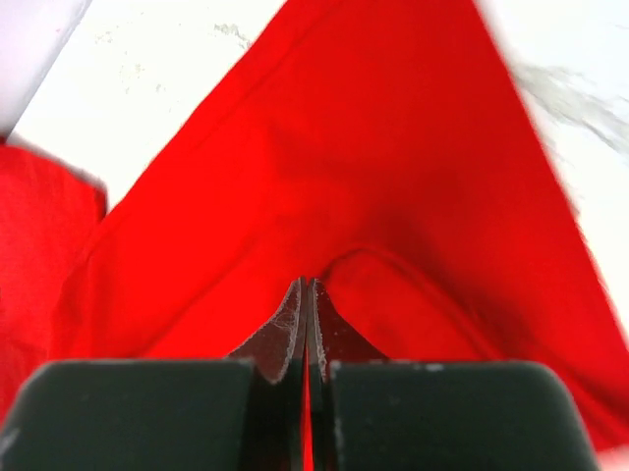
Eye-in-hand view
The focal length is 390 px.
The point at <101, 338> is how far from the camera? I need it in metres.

about 0.308m

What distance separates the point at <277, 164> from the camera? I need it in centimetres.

about 20.4cm

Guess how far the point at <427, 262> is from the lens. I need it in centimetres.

about 17.7cm

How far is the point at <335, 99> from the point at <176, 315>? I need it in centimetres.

about 18.1cm

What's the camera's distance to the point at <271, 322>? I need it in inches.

about 4.0in

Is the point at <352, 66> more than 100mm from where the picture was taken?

yes

